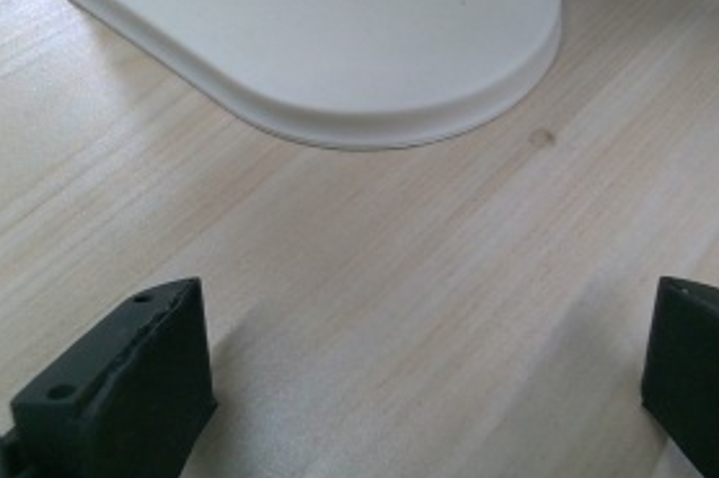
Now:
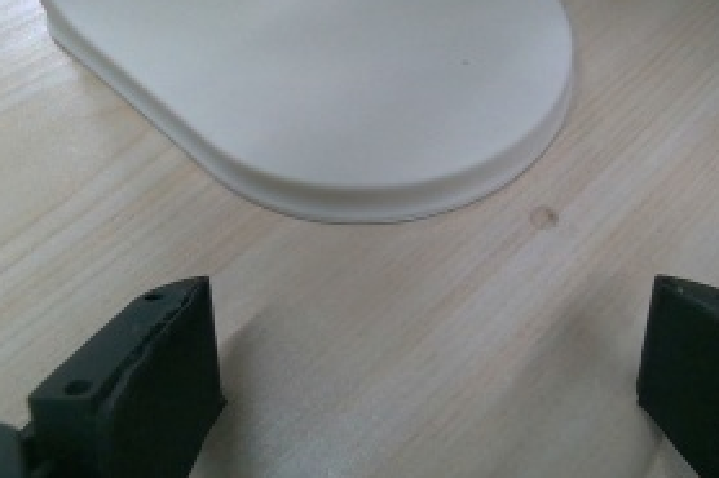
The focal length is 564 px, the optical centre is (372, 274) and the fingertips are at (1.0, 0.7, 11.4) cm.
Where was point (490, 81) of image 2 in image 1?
[487, 17]
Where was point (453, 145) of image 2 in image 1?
[458, 74]
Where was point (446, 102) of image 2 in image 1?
[448, 36]
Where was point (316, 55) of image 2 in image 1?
out of view
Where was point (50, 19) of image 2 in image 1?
out of view
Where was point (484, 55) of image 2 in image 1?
out of view
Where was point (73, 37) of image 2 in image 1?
out of view
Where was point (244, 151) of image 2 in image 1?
[265, 85]
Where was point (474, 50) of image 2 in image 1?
out of view
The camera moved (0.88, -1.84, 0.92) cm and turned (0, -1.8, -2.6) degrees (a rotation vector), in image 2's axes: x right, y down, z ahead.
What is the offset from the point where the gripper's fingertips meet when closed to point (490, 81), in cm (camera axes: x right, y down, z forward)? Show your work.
In image 1: (487, 17)
Lens distortion: small
Without the rotation = (487, 17) rotated by (0, 1.8, 2.6) degrees = (517, 21)
Disparity in y = 21 - 81 = -60 px
Pixels from centre = 21 - 274 = -253 px
Depth = (focal length · move down - pixels from centre · move ahead) / disparity = (564 · (-1.84) - (-253) · 0.92) / (-60) = (-1037.76 - (-232.76)) / (-60) = -805 / (-60) = 13.4 cm
Right of the camera = (x - centre x) · depth / focal length = (490 - 372) · 13.4 / 564 = 2.8 cm
Down from the camera = (y - centre y) · depth / focal length = (81 - 274) · 13.4 / 564 = -4.6 cm
Offset = (right, down, depth) - fingertips = (2.8, -4.6, 13.4) - (1.0, 0.7, 11.4) = (1.8, -5.3, 2.0) cm
Between the fingers? no
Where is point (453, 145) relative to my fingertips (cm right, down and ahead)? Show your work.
In image 1: (458, 74)
Lens distortion: small
Without the rotation = (458, 74) rotated by (0, 1.8, 2.6) degrees = (485, 77)
Disparity in y = 77 - 145 = -68 px
Pixels from centre = 77 - 274 = -197 px
Depth = (focal length · move down - pixels from centre · move ahead) / disparity = (564 · (-1.84) - (-197) · 0.92) / (-68) = (-1037.76 - (-181.24)) / (-68) = -856.52 / (-68) = 12.6 cm
Right of the camera = (x - centre x) · depth / focal length = (453 - 372) · 12.6 / 564 = 1.8 cm
Down from the camera = (y - centre y) · depth / focal length = (145 - 274) · 12.6 / 564 = -2.9 cm
Offset = (right, down, depth) - fingertips = (1.8, -2.9, 12.6) - (1.0, 0.7, 11.4) = (0.8, -3.6, 1.2) cm
Between the fingers? no
